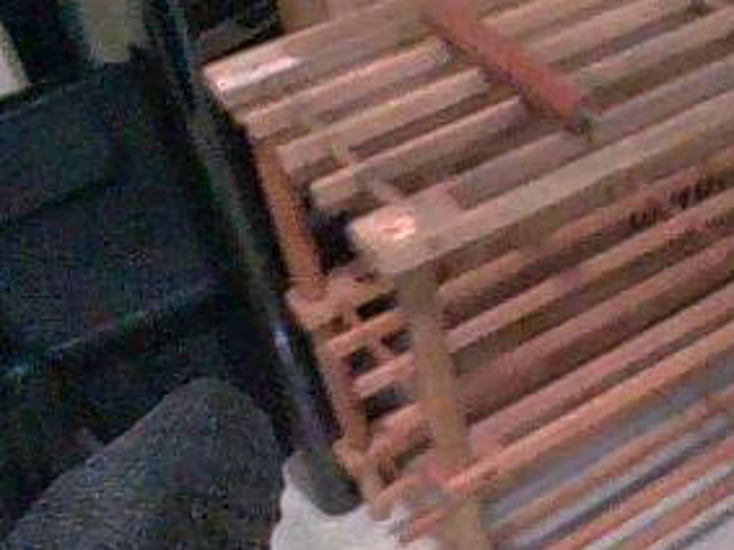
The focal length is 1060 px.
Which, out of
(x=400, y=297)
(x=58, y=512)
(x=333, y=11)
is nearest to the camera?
(x=58, y=512)

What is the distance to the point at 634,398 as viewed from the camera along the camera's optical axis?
674mm

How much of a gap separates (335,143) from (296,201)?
0.097m

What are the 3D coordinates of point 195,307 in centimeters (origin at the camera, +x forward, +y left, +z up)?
(86.3, 13.4, -2.7)

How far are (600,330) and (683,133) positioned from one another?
26.4 centimetres

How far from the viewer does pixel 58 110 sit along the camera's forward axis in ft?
3.525

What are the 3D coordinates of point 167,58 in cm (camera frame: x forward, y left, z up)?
(69.1, 12.3, 13.4)

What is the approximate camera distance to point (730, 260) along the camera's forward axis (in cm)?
78.7

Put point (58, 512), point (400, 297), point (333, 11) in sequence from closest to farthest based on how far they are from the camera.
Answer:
point (58, 512) → point (400, 297) → point (333, 11)

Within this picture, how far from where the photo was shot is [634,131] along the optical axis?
0.577 m

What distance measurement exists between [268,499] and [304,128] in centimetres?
53.5

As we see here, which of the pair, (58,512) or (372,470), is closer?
(58,512)

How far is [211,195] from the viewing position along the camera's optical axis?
2.537 feet

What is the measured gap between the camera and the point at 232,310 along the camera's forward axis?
34.70 inches

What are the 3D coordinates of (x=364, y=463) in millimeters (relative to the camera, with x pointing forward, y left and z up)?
(858, 2, -155)

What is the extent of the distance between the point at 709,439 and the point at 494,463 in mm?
343

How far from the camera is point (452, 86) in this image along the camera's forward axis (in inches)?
24.38

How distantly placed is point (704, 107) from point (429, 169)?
15.6 cm

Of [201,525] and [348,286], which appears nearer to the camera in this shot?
[201,525]

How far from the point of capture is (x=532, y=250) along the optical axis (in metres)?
0.769

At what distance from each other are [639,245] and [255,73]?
11.71 inches

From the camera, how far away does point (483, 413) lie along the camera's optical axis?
2.477 feet

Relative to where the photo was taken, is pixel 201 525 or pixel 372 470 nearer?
pixel 201 525
